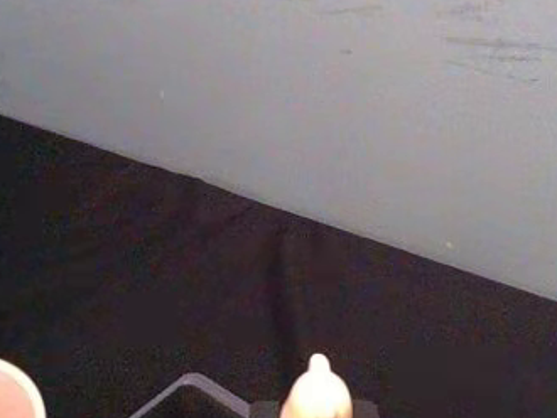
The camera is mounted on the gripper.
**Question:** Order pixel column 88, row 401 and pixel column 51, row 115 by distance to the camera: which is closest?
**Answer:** In this photo, of pixel column 88, row 401 and pixel column 51, row 115, the one closer to the camera is pixel column 88, row 401.

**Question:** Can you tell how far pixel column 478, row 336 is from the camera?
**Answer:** The camera sees pixel column 478, row 336 at a depth of 401 millimeters.

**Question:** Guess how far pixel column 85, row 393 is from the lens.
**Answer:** Along the camera's viewing axis, pixel column 85, row 393 is 384 millimeters out.

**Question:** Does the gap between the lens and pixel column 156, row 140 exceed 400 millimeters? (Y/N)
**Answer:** Y

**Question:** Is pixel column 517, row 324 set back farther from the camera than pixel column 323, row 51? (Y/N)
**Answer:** N

